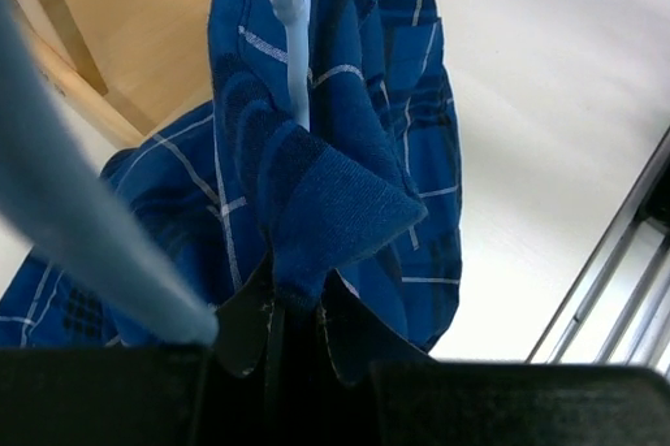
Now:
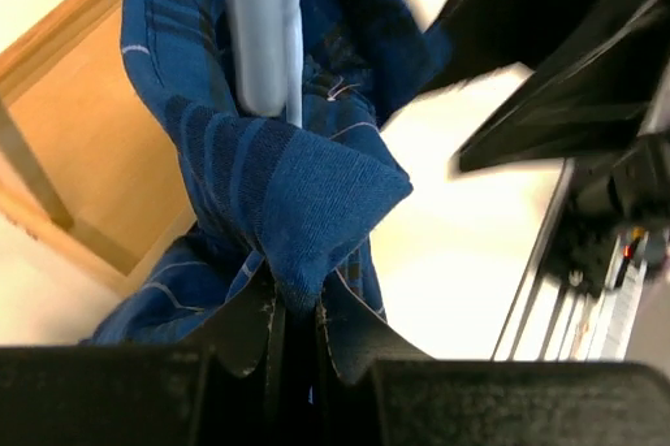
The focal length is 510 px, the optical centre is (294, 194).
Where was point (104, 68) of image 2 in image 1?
out of view
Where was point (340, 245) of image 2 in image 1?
moved
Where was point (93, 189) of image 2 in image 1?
[131, 60]
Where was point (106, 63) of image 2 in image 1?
out of view
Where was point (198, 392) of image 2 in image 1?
on the gripper
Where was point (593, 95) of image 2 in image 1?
out of view
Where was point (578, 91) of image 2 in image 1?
out of view
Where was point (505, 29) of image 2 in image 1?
out of view
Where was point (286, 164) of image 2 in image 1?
moved
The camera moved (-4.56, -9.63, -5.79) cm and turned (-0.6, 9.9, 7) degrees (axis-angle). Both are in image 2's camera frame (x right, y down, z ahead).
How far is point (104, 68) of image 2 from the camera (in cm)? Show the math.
Same point in image 1: out of view, so can't triangulate
Depth ≈ 52.4 cm
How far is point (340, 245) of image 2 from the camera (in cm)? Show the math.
Same point in image 1: it moved, so can't triangulate
Depth ≈ 11.0 cm
